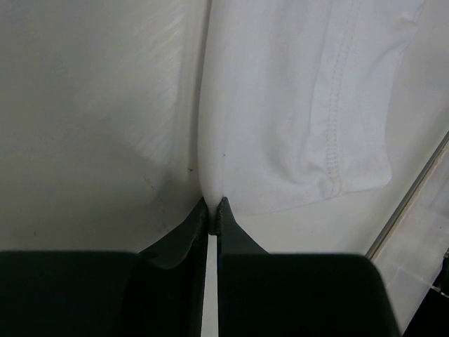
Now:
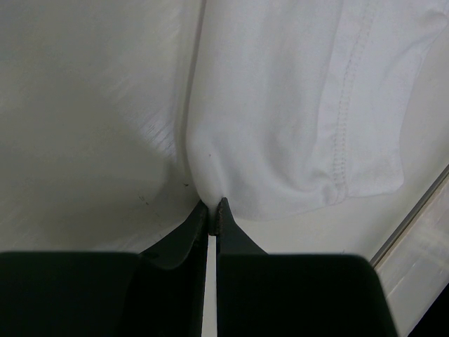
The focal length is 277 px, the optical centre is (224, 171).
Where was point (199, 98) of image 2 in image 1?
[205, 82]
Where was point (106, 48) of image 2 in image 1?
[118, 23]
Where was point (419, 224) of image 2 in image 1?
[401, 227]
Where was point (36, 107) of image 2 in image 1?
[46, 78]
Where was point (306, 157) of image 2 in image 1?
[303, 149]
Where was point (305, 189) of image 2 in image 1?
[303, 182]
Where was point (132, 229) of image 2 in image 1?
[136, 218]
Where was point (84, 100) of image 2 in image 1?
[94, 75]
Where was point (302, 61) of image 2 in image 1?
[298, 54]
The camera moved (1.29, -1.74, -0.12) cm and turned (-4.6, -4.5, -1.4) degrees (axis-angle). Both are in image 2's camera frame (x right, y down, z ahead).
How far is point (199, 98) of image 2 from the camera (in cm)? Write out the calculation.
Match in image 1: (205, 82)
Lens distortion: small
With the camera's turn undone = (205, 82) rotated by (4.6, 4.5, 1.4) degrees = (229, 57)
Shift in y = 57 - 98 = -41 px
Pixels from centre = 57 - 171 = -114 px
Depth = (focal length * move down - pixels from centre * move ahead) / shift = (277 * (-1.74) - (-114) * (-0.12)) / (-41) = (-481.98 - 13.68) / (-41) = -495.66 / (-41) = 12.1 cm
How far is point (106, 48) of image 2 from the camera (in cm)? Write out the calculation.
Match in image 1: (118, 23)
Lens distortion: small
With the camera's turn undone = (118, 23) rotated by (4.6, 4.5, 1.4) degrees = (142, -5)
Shift in y = -5 - 48 = -53 px
Pixels from centre = -5 - 171 = -176 px
Depth = (focal length * move down - pixels from centre * move ahead) / shift = (277 * (-1.74) - (-176) * (-0.12)) / (-53) = (-481.98 - 21.12) / (-53) = -503.1 / (-53) = 9.5 cm
